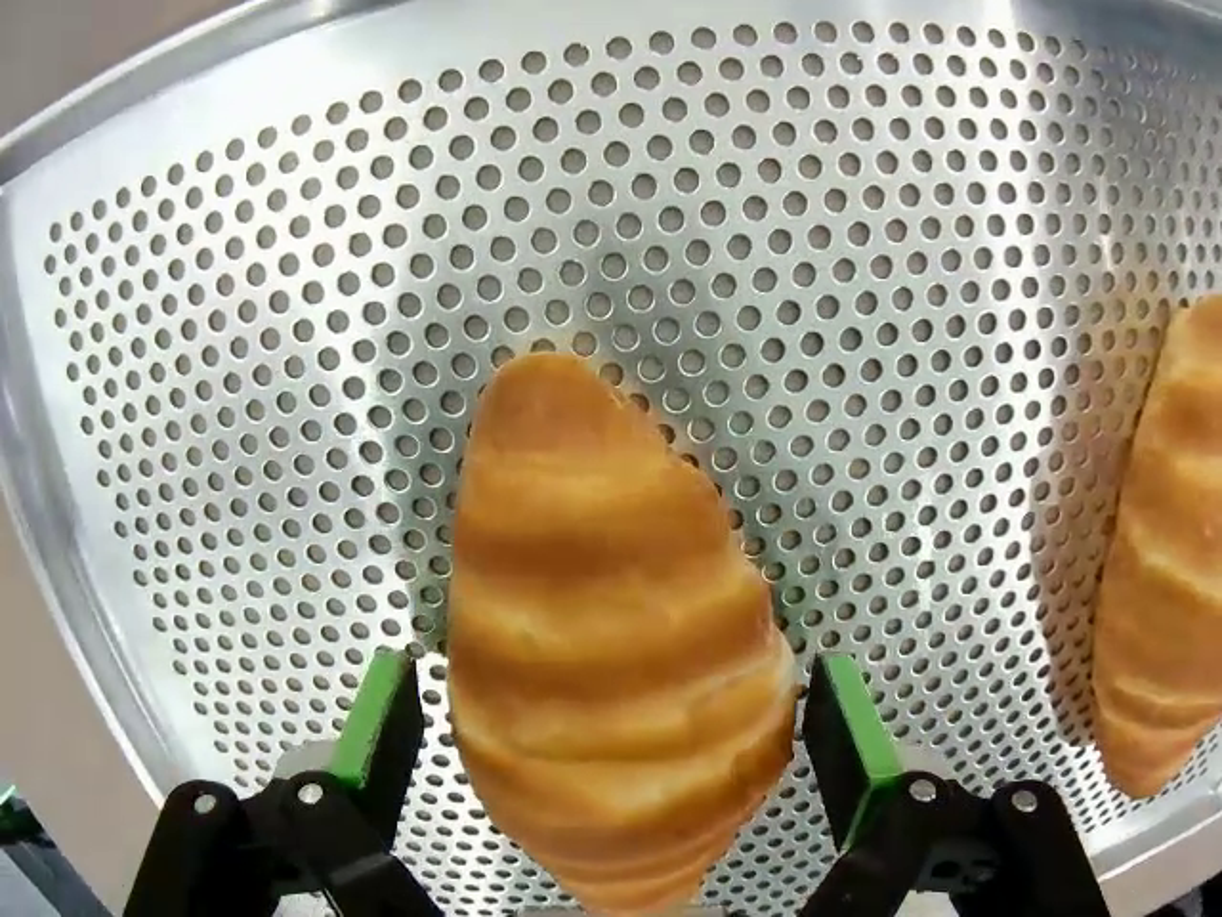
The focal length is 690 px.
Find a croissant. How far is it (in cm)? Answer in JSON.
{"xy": [625, 692], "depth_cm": 10.7}
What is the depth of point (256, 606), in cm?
15.0
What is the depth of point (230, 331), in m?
0.13
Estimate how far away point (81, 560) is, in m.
0.15
